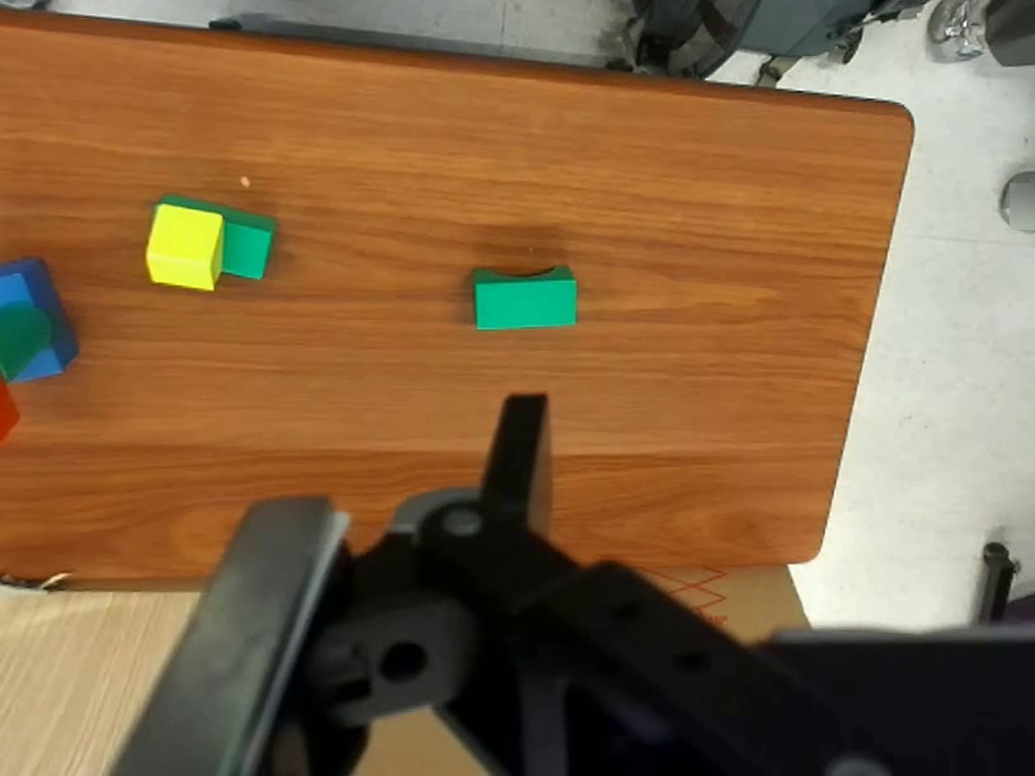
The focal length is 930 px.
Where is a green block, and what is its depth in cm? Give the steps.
Location: (517, 301)
Edge pixels: (474, 300), (577, 295)
Span in the image = sqrt((577 - 474)^2 + (300 - 295)^2) = 103 px
True span ≈ 5.9 cm
Depth = focal length * true span / span in the image = 930 * 5.9 / 103 = 53.3 cm
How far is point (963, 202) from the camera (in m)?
1.392
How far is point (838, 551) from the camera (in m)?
1.588
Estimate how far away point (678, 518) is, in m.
0.653
